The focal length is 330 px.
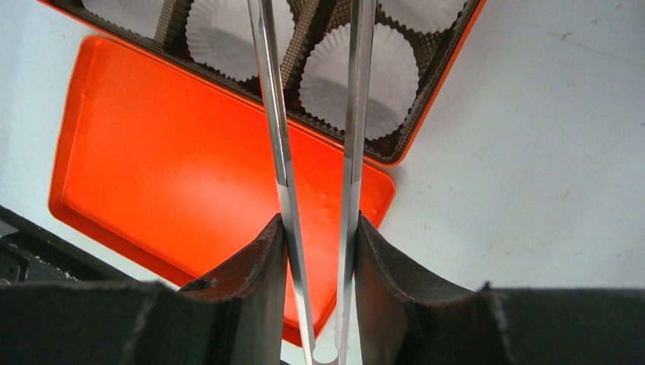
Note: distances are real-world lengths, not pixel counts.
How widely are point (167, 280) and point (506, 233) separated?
33.8 cm

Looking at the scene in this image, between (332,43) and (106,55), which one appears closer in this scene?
(332,43)

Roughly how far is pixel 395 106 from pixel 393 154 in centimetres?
4.8

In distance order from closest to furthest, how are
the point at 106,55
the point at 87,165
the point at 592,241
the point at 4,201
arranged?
the point at 592,241 < the point at 106,55 < the point at 87,165 < the point at 4,201

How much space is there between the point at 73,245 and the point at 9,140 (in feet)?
0.438

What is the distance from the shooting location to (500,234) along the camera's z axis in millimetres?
288

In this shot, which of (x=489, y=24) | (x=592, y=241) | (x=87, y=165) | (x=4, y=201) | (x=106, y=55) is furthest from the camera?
(x=4, y=201)

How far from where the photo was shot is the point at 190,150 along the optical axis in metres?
0.320

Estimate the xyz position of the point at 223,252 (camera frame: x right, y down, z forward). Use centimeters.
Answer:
(-10.6, 7.2, 33.9)

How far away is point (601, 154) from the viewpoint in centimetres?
26.0

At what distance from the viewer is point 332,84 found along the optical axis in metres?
0.277

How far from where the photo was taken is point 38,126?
13.66 inches

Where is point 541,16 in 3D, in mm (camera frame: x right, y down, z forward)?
(164, -127, 247)

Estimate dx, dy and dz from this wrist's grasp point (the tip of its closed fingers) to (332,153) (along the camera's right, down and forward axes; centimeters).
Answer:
(0.8, -4.3, 14.7)

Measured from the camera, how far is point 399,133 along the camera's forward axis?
257mm

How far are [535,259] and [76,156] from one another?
0.465m

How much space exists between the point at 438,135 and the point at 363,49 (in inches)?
7.60

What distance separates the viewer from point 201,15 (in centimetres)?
27.0

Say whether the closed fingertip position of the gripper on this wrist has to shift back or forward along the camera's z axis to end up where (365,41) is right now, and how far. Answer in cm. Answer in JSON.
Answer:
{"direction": "back", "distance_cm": 4.5}

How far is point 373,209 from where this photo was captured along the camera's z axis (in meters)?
0.300

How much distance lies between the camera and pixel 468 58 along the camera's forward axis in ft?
0.860

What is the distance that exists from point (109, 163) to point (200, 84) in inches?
5.32

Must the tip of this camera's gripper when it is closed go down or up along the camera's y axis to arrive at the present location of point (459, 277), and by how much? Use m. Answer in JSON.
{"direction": "down", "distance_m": 0.071}

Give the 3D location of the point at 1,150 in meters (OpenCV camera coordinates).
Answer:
(-0.360, -0.036, 0.362)

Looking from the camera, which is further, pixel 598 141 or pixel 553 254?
pixel 553 254

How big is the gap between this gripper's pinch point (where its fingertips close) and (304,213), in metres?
0.165

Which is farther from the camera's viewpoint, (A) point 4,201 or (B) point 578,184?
(A) point 4,201
